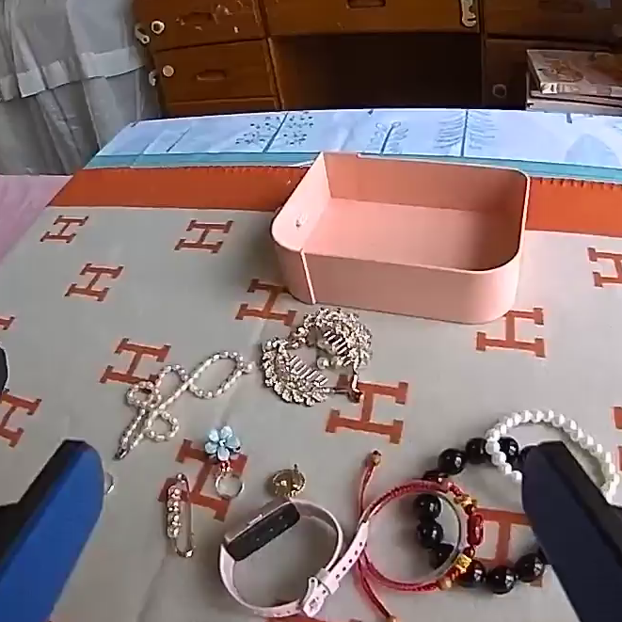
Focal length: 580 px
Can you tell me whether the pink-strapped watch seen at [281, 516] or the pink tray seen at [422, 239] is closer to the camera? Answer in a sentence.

For the pink-strapped watch seen at [281, 516] versus the pink tray seen at [422, 239], closer to the camera is the pink-strapped watch.

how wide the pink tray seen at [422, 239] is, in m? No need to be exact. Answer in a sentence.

The real width of the pink tray seen at [422, 239] is roughly 0.19 m.

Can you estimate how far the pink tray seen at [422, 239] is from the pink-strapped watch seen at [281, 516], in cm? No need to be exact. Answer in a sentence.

The pink-strapped watch seen at [281, 516] and the pink tray seen at [422, 239] are 25 cm apart.

